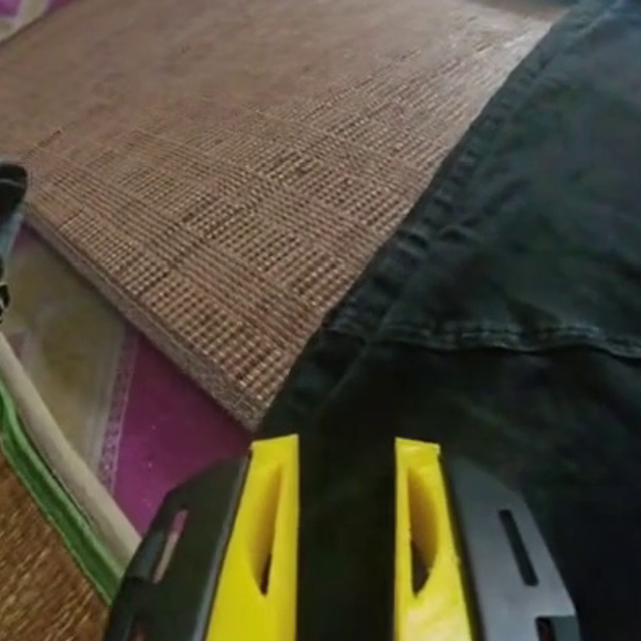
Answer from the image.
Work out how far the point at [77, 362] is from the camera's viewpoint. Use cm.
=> 36.1
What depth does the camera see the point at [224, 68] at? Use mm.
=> 628
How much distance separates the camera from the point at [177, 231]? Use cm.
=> 41.0
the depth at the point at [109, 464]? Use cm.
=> 30.0
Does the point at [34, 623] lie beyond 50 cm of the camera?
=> no
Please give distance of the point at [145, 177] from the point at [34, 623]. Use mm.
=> 427
